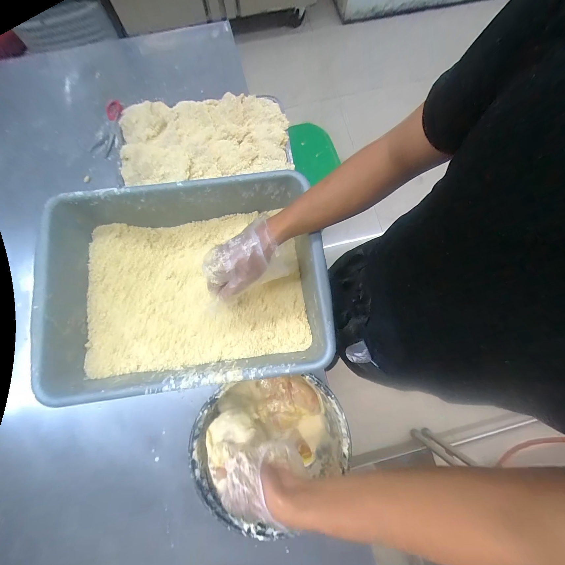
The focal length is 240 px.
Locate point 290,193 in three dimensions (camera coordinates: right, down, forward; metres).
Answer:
(0.015, -0.171, 0.460)

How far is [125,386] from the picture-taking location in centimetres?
36.7

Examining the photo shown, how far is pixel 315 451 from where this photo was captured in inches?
17.91

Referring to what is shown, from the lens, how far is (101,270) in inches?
18.19

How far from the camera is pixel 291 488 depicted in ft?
0.98

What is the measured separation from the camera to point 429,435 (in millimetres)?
1282

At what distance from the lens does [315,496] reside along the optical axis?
0.29 m

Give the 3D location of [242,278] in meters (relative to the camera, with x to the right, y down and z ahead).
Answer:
(-0.058, -0.006, 0.351)

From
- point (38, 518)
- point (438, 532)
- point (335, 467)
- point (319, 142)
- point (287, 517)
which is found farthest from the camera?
point (319, 142)

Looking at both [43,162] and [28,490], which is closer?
[28,490]

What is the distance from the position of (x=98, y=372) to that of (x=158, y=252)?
24.7 centimetres

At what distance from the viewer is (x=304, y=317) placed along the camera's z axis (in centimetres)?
46.8

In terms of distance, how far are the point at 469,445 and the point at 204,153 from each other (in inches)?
65.33

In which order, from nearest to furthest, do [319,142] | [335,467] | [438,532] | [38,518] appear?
[438,532]
[335,467]
[38,518]
[319,142]

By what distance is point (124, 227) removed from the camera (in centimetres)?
48.5

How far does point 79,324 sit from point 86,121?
0.53 meters

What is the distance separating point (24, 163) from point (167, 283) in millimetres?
466

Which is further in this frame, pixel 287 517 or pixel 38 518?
pixel 38 518

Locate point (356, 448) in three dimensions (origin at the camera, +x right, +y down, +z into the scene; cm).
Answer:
(40.5, 91.0, 132.5)

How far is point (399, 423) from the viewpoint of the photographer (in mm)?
1350

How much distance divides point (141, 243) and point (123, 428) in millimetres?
368

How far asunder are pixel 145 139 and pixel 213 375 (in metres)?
0.48
